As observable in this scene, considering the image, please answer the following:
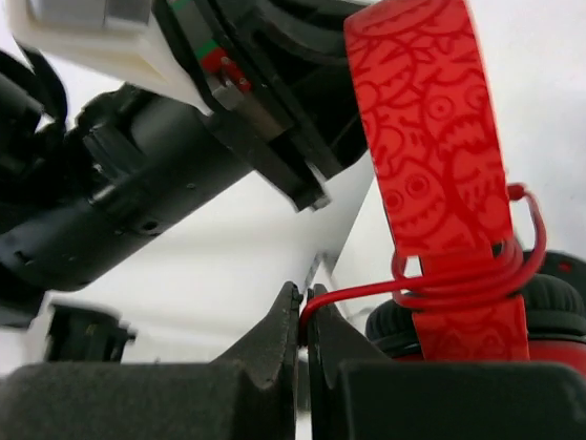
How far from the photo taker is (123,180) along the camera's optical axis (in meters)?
0.15

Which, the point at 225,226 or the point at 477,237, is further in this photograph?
the point at 225,226

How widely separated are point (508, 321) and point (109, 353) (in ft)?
1.34

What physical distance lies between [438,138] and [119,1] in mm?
80

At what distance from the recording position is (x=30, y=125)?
0.480ft

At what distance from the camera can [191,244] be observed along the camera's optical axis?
0.84 m

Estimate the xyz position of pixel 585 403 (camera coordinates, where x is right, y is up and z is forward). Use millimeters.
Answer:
(23, -14, 30)

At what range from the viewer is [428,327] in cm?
11.2

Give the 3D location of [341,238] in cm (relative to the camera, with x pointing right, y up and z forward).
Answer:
(10.6, -4.2, 88.2)

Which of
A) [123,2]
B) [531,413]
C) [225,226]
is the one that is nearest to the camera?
[531,413]

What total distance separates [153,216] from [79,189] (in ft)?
0.09

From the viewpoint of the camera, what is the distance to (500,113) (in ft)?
1.50

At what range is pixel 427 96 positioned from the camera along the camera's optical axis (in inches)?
4.05

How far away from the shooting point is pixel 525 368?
0.03 m

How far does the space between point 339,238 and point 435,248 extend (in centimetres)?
78.0

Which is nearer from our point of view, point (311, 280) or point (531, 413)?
point (531, 413)

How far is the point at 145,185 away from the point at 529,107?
0.41 m

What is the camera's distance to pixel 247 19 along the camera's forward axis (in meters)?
0.11

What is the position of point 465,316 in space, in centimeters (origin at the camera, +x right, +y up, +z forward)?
(4.7, -2.6, 10.9)

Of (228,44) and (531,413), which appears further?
(228,44)

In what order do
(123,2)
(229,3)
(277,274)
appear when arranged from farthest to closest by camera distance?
(277,274) > (229,3) > (123,2)

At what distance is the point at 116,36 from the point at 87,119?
0.234 ft

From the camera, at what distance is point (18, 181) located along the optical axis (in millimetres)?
149
